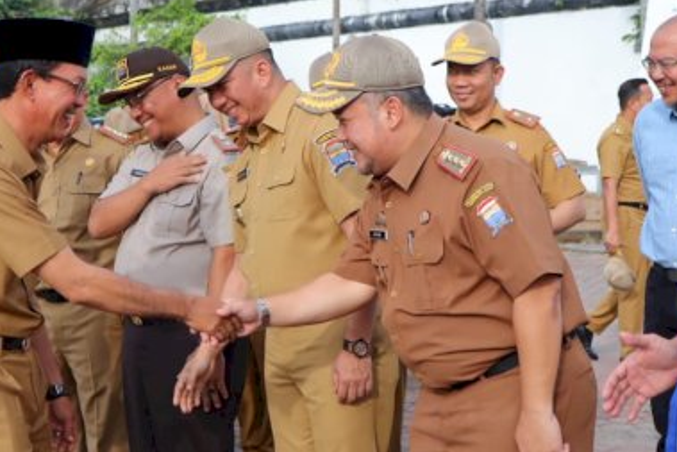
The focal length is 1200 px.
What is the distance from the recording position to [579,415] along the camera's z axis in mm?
3032

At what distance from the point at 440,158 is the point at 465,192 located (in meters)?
0.12

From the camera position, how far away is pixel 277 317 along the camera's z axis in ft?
11.5

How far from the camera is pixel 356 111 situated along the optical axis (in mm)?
3101

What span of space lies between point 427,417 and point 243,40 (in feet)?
4.73

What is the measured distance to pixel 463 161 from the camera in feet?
9.76

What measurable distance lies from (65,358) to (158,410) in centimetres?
80

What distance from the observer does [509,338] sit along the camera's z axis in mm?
2955

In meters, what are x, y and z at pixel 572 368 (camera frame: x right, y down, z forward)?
(0.58, 0.36, 3.03)

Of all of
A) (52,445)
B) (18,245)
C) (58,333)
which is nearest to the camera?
(18,245)

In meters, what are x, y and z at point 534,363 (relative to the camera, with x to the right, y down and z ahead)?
(0.46, 0.32, 2.86)

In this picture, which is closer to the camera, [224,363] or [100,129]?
[224,363]

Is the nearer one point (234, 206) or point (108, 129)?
point (234, 206)

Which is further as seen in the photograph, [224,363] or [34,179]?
[224,363]

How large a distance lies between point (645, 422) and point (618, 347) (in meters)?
2.11

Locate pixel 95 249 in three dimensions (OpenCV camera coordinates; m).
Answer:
(-1.03, 0.10, 5.03)

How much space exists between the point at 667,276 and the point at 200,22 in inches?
774

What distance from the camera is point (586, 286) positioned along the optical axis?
12.9 metres

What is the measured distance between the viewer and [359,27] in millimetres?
21780

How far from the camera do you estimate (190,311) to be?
11.2ft

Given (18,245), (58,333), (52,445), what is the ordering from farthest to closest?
(58,333)
(52,445)
(18,245)

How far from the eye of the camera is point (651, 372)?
277 centimetres

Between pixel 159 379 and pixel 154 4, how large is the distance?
2207 cm
